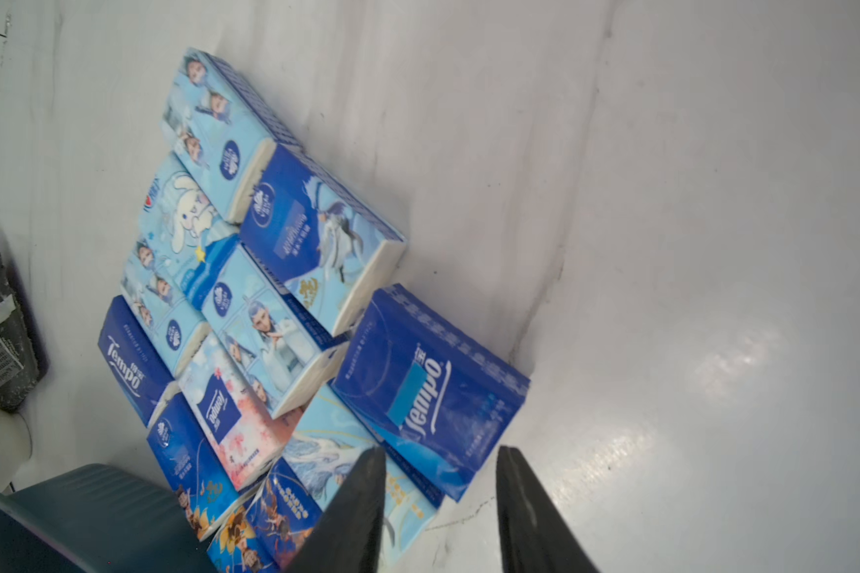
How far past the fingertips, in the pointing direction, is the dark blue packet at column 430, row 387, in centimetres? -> 4 centimetres.
